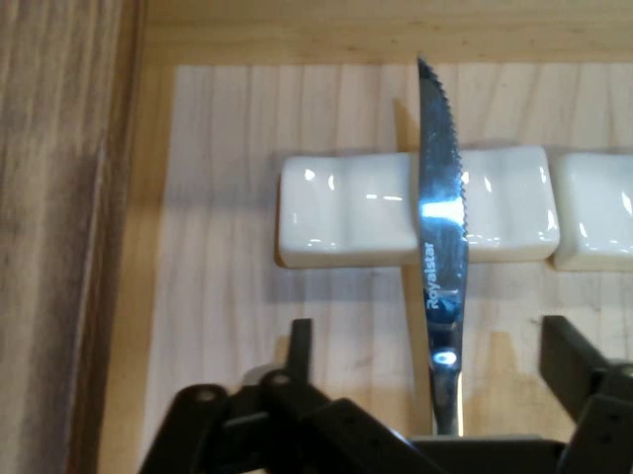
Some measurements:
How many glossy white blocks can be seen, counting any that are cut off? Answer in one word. Two
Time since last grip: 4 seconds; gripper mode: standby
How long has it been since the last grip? 4 seconds
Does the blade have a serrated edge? Yes, one edge of the blade is serrated.
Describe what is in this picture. A shiny metal knife marked Royalstar rests across a glossy white block on a pale wooden surface with raised wooden edges. Part of another white block is visible at the right. Black gripper fingers reach in from the bottom of the photo.
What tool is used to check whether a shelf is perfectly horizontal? A spirit level
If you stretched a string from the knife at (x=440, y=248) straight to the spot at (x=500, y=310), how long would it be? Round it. 4 cm
